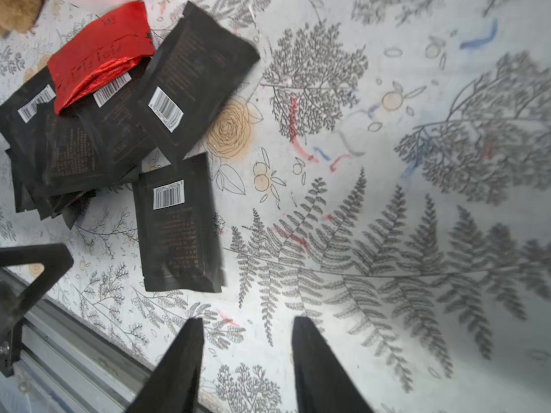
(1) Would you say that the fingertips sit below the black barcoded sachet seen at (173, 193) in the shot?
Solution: yes
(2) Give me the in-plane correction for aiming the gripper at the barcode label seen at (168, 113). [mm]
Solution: 59 to the left; 49 up
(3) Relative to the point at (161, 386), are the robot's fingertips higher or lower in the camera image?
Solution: higher
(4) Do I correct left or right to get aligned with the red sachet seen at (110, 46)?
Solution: left
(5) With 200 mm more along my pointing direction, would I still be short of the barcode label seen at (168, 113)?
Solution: no
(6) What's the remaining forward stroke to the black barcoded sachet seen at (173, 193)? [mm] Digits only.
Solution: 108
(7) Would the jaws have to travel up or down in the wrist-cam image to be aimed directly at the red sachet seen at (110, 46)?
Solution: up
